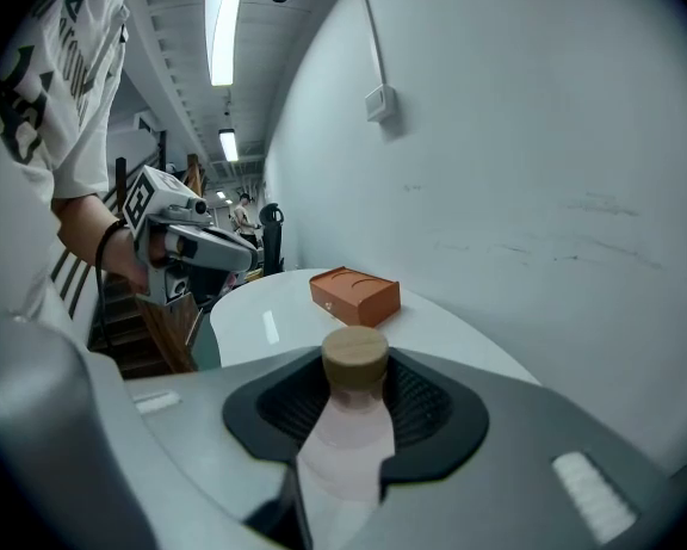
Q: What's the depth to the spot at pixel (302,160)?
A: 114.7 centimetres
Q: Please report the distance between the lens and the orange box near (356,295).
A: 44.4 centimetres
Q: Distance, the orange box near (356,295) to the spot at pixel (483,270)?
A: 30.5 centimetres
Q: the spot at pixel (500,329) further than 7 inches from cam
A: Yes
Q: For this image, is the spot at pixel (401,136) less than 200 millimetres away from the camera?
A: No
